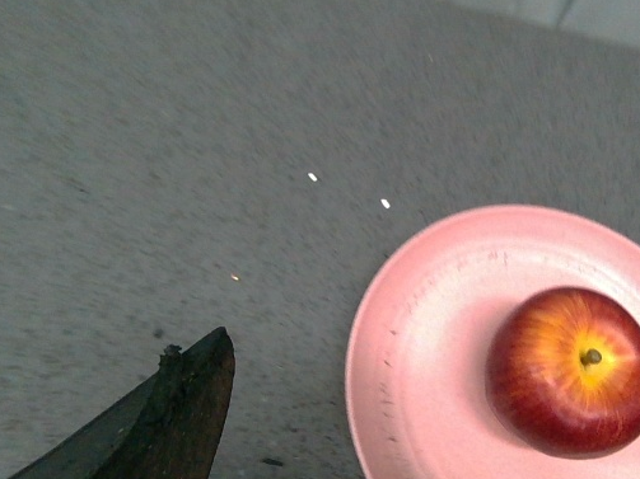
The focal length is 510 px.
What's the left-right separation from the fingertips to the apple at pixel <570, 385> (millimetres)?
66 millimetres to the right
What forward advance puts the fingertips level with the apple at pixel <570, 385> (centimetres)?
8.3 centimetres
